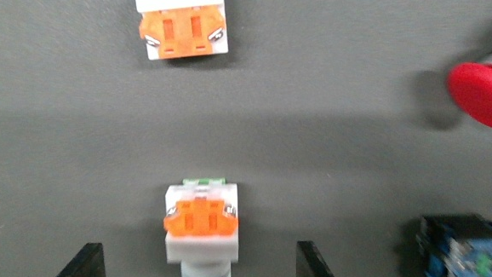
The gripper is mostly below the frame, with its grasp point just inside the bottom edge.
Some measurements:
Input: Robot, how far are your fingertips from the orange insert at (180, 32)?
Output: 11.1cm
